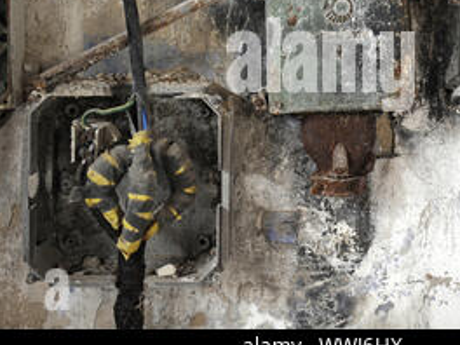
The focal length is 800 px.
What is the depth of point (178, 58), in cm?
103.7
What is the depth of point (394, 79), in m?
0.93
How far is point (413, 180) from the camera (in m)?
1.04
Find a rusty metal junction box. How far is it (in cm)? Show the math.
Position in the image: (72, 159)
Opposite edges: (23, 199), (229, 159)
Apparent size = sqrt((229 - 23)^2 + (199 - 159)^2) = 210 px
Physical size ≈ 26.4 cm
Distance = focal length * physical size / apparent size = 800 * 26.4 / 210 = 100.6 cm
